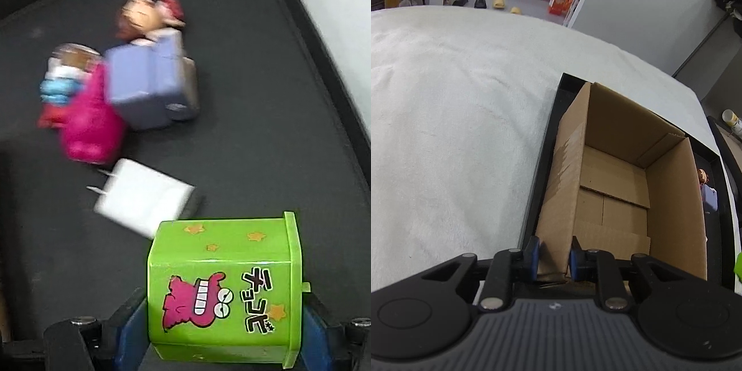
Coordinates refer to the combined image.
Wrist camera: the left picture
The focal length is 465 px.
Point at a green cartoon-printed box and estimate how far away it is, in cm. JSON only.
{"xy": [228, 290], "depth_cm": 12.0}
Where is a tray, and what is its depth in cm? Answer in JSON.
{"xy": [337, 128], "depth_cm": 22.2}
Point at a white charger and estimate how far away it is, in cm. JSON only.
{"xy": [147, 202], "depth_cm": 20.9}
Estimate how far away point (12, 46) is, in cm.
28.0
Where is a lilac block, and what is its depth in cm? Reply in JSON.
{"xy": [150, 87], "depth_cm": 20.6}
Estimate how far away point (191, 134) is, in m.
0.235
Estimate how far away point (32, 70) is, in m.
0.270
